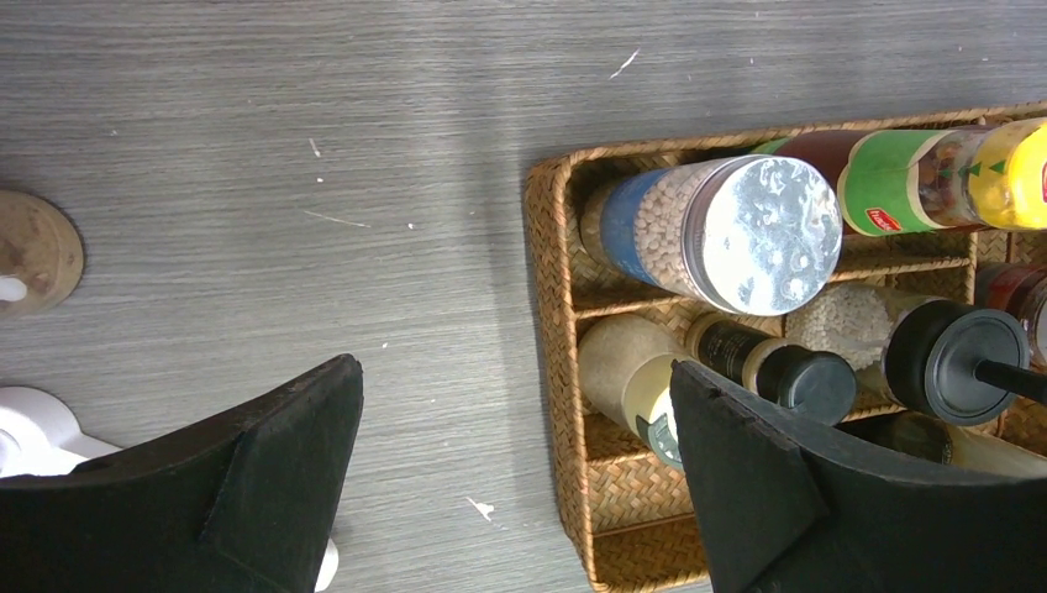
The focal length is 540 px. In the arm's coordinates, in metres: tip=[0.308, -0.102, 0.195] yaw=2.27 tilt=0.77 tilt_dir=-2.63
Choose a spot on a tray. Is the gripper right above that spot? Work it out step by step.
Tray: pixel (550, 371)
Going straight down, the gripper lands at: (465, 293)
Gap right in the picture ≈ 0.048 m
Gap up in the picture ≈ -0.044 m
Picture right, in the arm's axes = (cos(yaw), sin(yaw)) = (cos(2.27), sin(2.27)) = (-0.644, 0.765)
Picture up, in the arm's axes = (-sin(yaw), cos(yaw)) = (-0.765, -0.644)
Move = gap right × picture right + gap up × picture up = 0.048 × (-0.644, 0.765) + (-0.044) × (-0.765, -0.644) = (0.003, 0.065) m
Goal = tip + move = (0.308, -0.102) + (0.003, 0.065) = (0.311, -0.037) m
Distance to move = √(0.003² + 0.065²) = 0.065 m
Lined up (within 0.02 m)? 0.065 ≥ 0.02, so no
